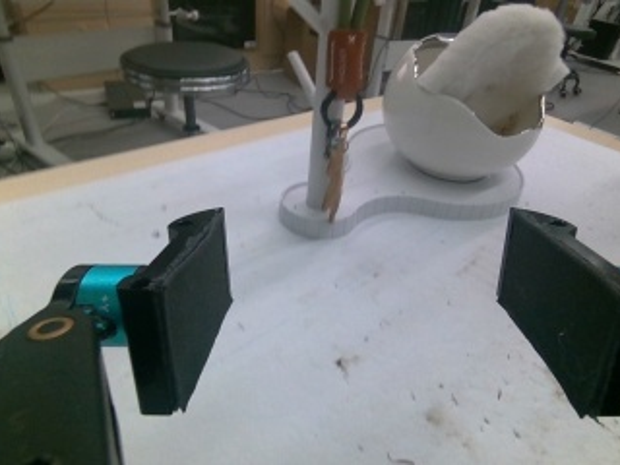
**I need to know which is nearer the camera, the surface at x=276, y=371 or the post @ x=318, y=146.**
The surface at x=276, y=371.

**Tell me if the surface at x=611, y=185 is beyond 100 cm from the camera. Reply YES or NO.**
NO.

